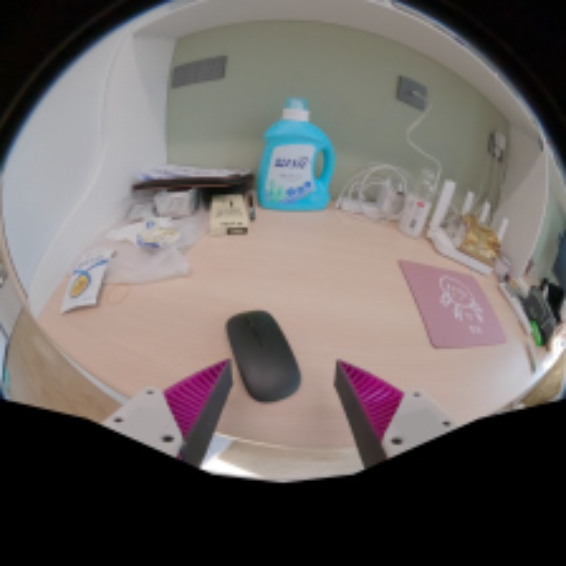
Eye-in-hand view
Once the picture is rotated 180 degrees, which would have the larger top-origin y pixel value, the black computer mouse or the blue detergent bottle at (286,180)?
The blue detergent bottle.
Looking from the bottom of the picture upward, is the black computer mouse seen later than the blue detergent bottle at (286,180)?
No.
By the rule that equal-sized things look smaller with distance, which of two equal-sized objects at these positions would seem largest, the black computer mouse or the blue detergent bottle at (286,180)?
The black computer mouse.
